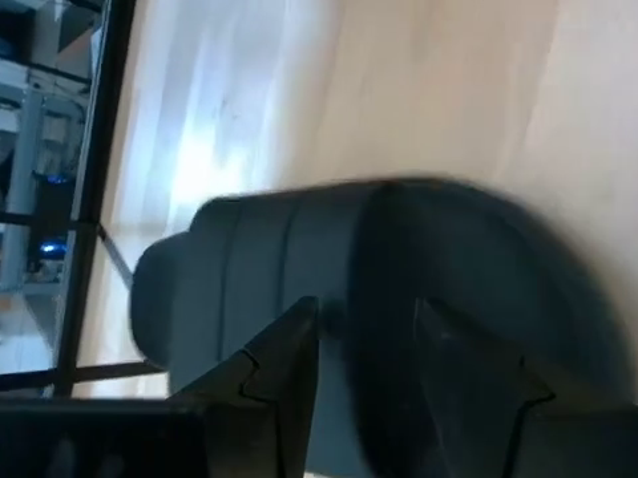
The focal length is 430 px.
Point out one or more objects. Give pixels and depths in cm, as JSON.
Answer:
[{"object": "strap", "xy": [367, 284], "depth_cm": 11.1}]

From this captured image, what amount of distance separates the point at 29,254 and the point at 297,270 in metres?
3.221

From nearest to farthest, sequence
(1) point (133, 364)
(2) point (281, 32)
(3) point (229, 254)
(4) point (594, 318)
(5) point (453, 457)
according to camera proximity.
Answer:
(5) point (453, 457)
(4) point (594, 318)
(3) point (229, 254)
(2) point (281, 32)
(1) point (133, 364)

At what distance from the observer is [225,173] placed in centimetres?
24.4

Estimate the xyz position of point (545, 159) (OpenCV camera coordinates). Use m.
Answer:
(0.065, -0.023, 0.123)

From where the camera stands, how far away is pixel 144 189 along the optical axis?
0.321m

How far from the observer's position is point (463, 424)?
0.076 m

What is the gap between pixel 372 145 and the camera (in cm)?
17.0

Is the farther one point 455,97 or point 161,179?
point 161,179

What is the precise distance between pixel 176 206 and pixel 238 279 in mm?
168

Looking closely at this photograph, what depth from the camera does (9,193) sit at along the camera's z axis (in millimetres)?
2626

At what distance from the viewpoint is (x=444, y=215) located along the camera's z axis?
11.6 centimetres

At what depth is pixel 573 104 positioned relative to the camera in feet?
0.393

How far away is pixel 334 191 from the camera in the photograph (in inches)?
4.94

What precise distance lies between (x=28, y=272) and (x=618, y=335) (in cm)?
340.0

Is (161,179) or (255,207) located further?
(161,179)

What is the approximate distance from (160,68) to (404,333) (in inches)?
11.89

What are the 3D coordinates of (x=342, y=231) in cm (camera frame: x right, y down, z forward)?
(0.6, -0.2, 11.3)
